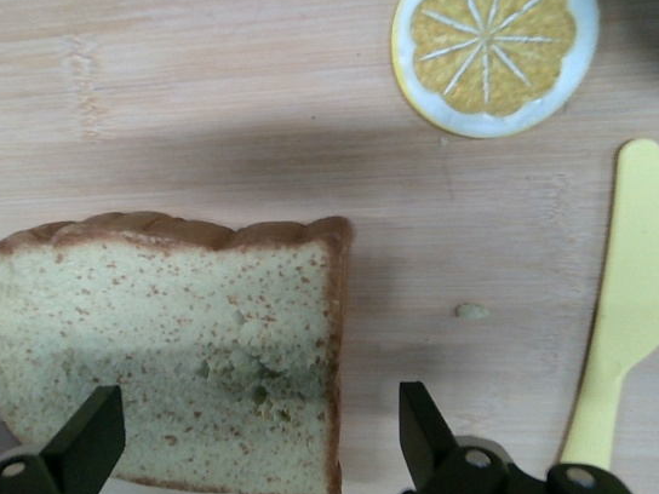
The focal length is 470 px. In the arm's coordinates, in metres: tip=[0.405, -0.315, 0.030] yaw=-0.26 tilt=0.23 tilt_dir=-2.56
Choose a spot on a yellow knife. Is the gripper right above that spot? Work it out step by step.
Yellow knife: at (639, 273)
Going straight down, the gripper lands at: (265, 379)
Offset right in the image ≈ 0.125 m
Offset up in the image ≈ 0.041 m
Image right, in the arm's axes = (cos(yaw), sin(yaw)) = (cos(-0.26), sin(-0.26)) = (0.966, -0.257)
Image up, in the arm's axes = (-sin(yaw), cos(yaw)) = (0.257, 0.966)
Move = offset right × image right + offset up × image up = 0.125 × (0.966, -0.257) + 0.041 × (0.257, 0.966) = (0.131, 0.007) m
Target = tip + move = (0.405, -0.315) + (0.131, 0.007) = (0.536, -0.308) m
Length of the move = √(0.131² + 0.007²) = 0.131 m
Lined up (within 0.02 m)? 0.131 ≥ 0.02, so no
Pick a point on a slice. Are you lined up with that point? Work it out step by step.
Slice: at (213, 321)
Going straight down, the gripper lands at: (265, 379)
Offset right in the image ≈ -0.017 m
Offset up in the image ≈ 0.022 m
Image right, in the arm's axes = (cos(yaw), sin(yaw)) = (cos(-0.26), sin(-0.26)) = (0.966, -0.257)
Image up, in the arm's axes = (-sin(yaw), cos(yaw)) = (0.257, 0.966)
Move = offset right × image right + offset up × image up = -0.017 × (0.966, -0.257) + 0.022 × (0.257, 0.966) = (-0.011, 0.026) m
Target = tip + move = (0.405, -0.315) + (-0.011, 0.026) = (0.394, -0.289) m
Length of the move = √((-0.011)² + 0.026²) = 0.028 m
Lined up (within 0.02 m)? 0.028 ≥ 0.02, so no
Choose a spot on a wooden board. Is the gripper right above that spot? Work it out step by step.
Wooden board: at (224, 91)
Going straight down, the gripper lands at: (265, 379)
Offset right in the image ≈ -0.014 m
Offset up in the image ≈ 0.101 m
Image right, in the arm's axes = (cos(yaw), sin(yaw)) = (cos(-0.26), sin(-0.26)) = (0.966, -0.257)
Image up, in the arm's axes = (-sin(yaw), cos(yaw)) = (0.257, 0.966)
Move = offset right × image right + offset up × image up = -0.014 × (0.966, -0.257) + 0.101 × (0.257, 0.966) = (0.012, 0.101) m
Target = tip + move = (0.405, -0.315) + (0.012, 0.101) = (0.417, -0.214) m
Length of the move = √(0.012² + 0.101²) = 0.102 m
Lined up (within 0.02 m)? 0.102 ≥ 0.02, so no
